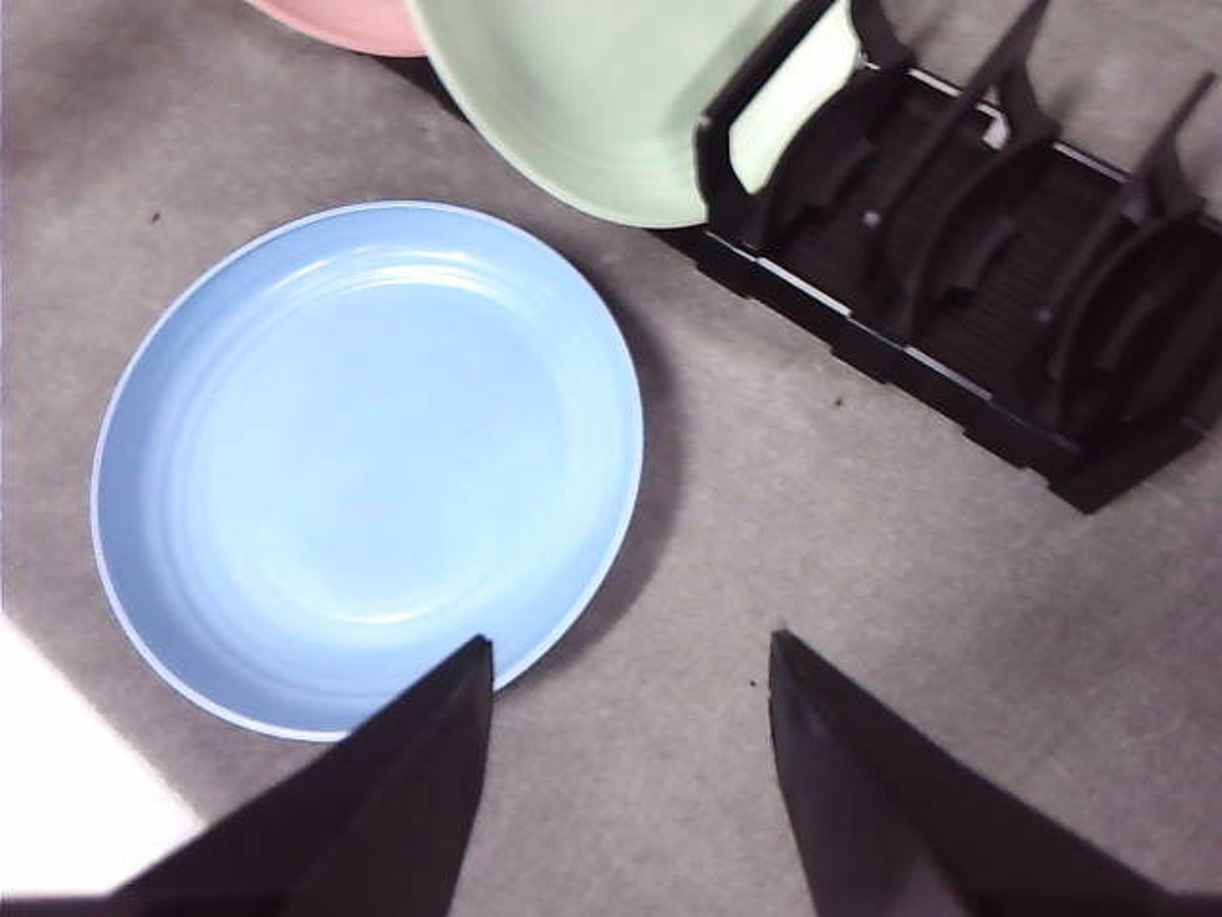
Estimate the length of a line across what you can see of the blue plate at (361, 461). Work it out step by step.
Real size ≈ 19.5 cm
Edges: (96, 549), (636, 379)
Size in the image = √((636 - 96)² + (549 - 379)²) = 566 px
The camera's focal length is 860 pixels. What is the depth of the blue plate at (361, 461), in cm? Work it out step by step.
Depth = focal length × real size / size in the image = 860 × 19.5 / 566 = 29.6 cm
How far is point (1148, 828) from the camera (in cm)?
26.8
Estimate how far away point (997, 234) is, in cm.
31.8
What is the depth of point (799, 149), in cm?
31.9
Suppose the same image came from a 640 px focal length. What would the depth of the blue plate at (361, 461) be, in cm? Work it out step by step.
Depth = focal length × real size / size in the image = 640 × 19.5 / 566 = 22.0 cm
